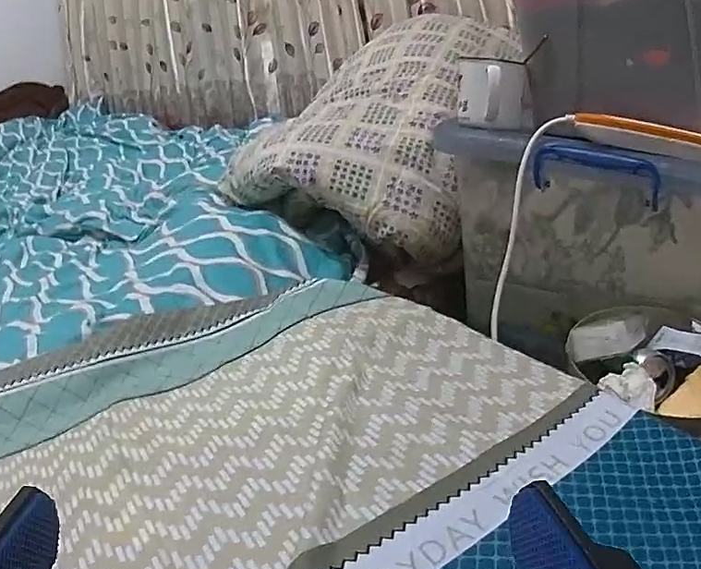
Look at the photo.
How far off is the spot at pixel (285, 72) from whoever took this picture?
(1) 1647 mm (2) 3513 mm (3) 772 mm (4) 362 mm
1
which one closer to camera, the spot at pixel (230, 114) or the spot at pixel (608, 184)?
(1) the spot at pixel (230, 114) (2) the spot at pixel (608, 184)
2
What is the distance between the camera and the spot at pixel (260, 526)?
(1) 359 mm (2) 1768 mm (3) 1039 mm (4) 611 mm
1
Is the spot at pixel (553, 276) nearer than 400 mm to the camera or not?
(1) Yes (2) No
2
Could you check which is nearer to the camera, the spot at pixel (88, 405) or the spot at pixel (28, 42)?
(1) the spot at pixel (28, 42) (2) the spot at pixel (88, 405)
2
